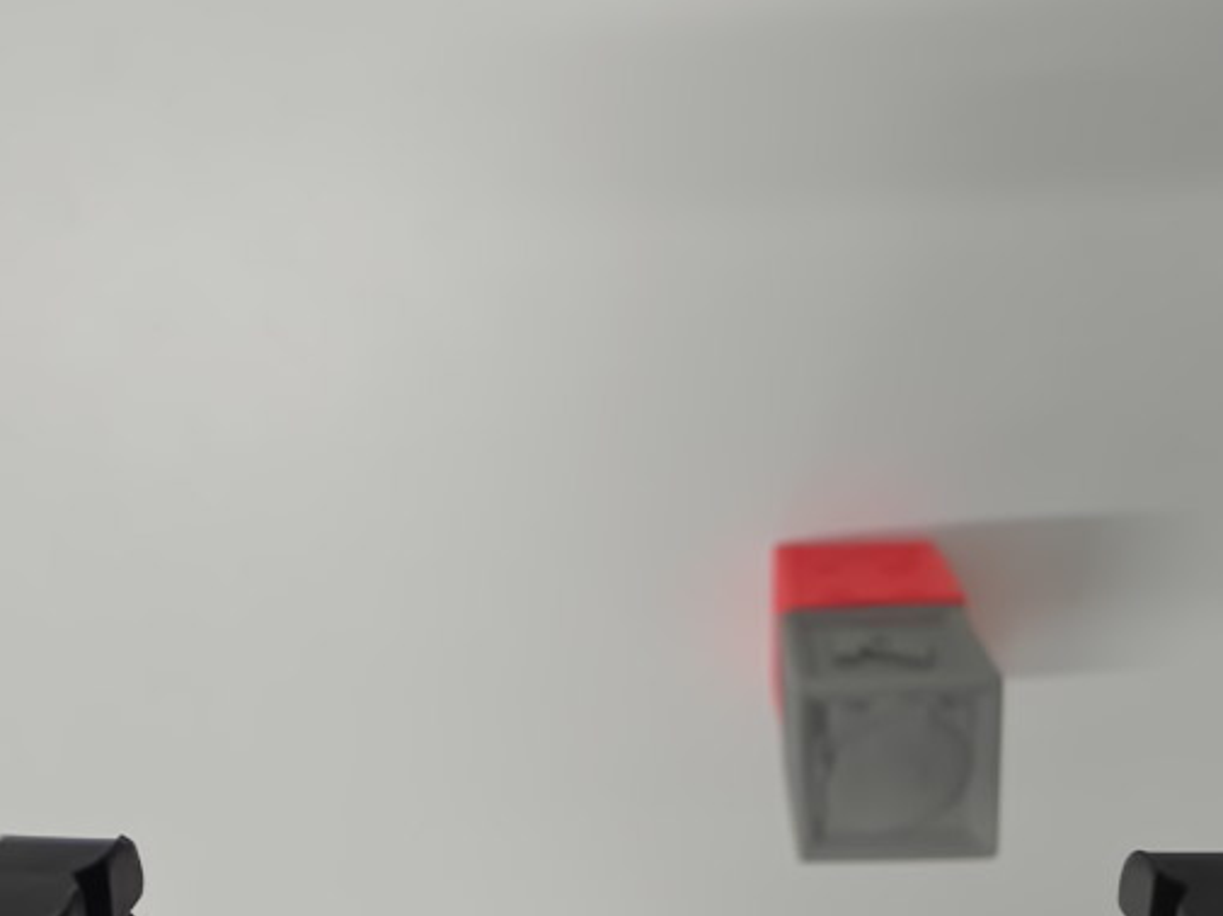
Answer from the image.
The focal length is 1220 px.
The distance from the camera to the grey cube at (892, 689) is 32 centimeters.
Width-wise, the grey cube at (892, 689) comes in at 6 centimeters.
